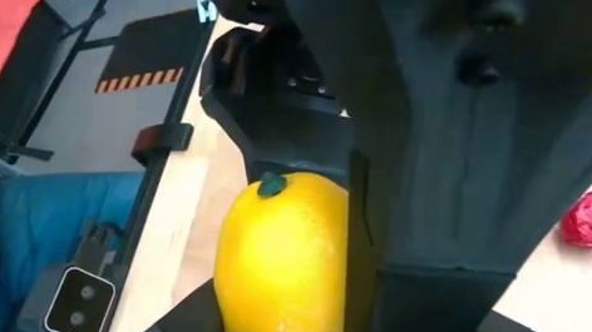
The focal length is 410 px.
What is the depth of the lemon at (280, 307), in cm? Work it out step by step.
True span ~ 2.5 cm
Edges: (221, 311), (343, 304)
Span in pixels = sqrt((343 - 221)**2 + (311 - 304)**2) = 122 px
Distance = focal length * true span / span in pixels = 410 * 2.5 / 122 = 8.4 cm
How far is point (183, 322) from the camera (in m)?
0.076
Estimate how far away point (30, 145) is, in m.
1.960
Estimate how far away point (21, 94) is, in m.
2.070
